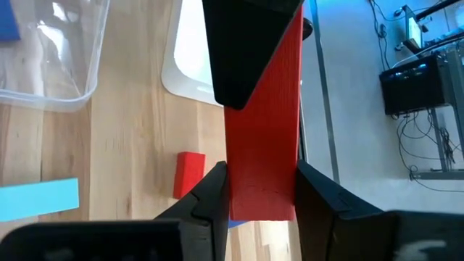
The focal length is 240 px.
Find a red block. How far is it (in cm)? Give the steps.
Position in the image: (262, 126)
Endpoints: (224, 112), (298, 115)
Span in pixels = sqrt((298 - 224)^2 + (115 - 112)^2) = 74 px
Real span ≈ 2.7 cm
Distance from the camera = focal length * real span / span in pixels = 240 * 2.7 / 74 = 8.8 cm
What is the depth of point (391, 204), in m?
2.32
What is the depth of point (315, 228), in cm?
6.8
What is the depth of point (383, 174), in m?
2.33
